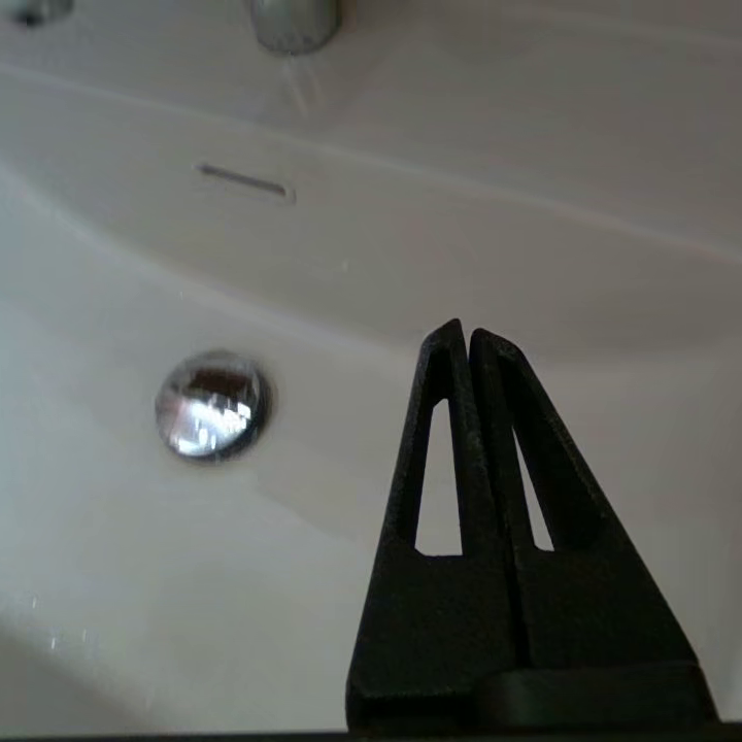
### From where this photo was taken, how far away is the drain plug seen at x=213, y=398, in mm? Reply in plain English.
Looking through the camera, the drain plug seen at x=213, y=398 is about 393 mm away.

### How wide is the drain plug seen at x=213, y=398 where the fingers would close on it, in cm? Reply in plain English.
The width of the drain plug seen at x=213, y=398 is 6.9 cm.

